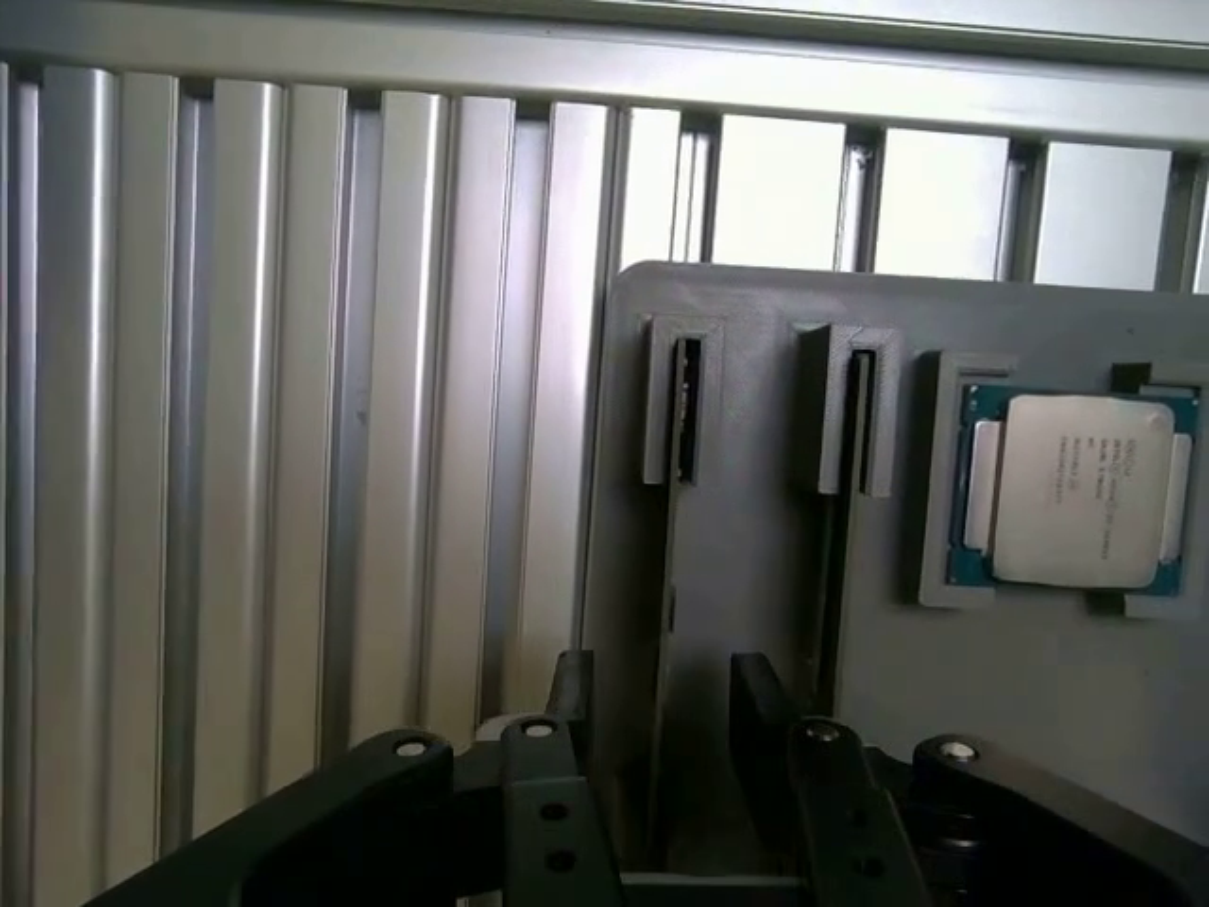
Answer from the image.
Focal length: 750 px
What's the actual width across the silver processor chip @ 1085,463?
Approx. 37 mm.

At what distance from the camera does the silver processor chip @ 1085,463 appear?
Approx. 162 mm.

Can you estimate how far the silver processor chip @ 1085,463 is from the grey holder block @ 958,369?
Approx. 34 mm.

